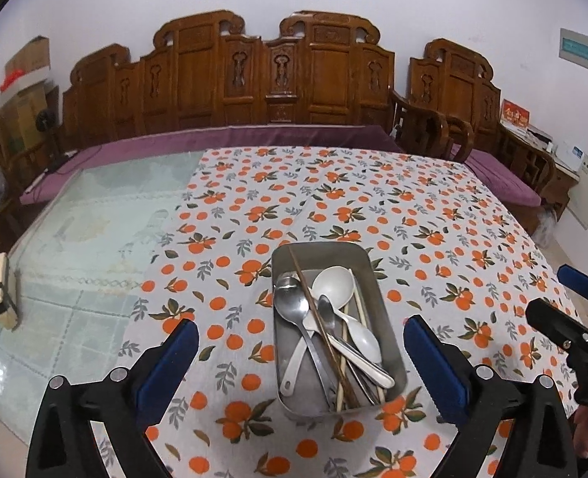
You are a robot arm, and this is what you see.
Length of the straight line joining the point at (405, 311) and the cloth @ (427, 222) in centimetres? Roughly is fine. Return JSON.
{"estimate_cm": 23}
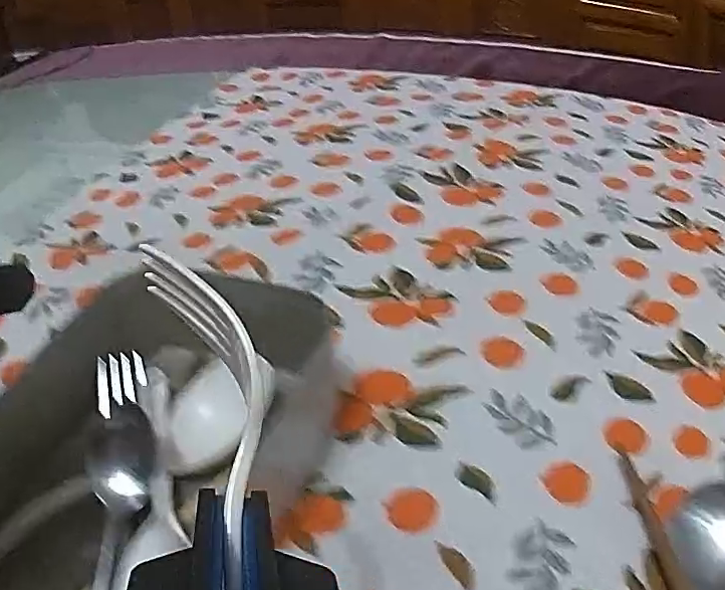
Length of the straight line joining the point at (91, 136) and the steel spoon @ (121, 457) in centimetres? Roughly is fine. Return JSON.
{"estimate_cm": 50}
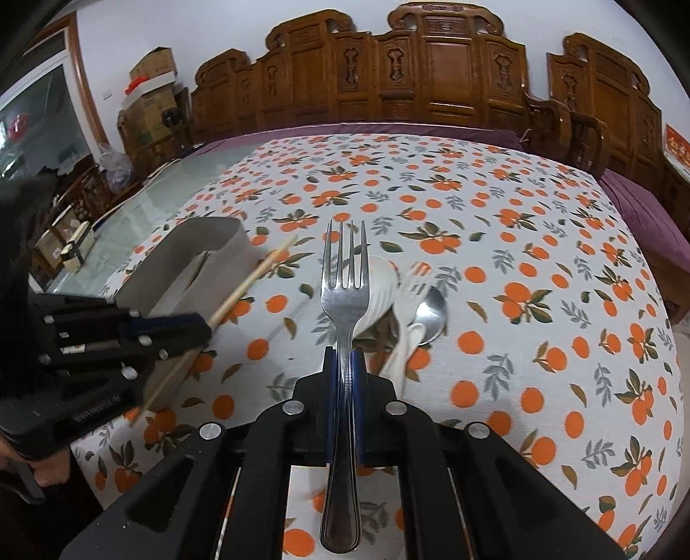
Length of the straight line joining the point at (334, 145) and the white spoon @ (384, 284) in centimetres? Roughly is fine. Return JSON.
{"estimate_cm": 45}
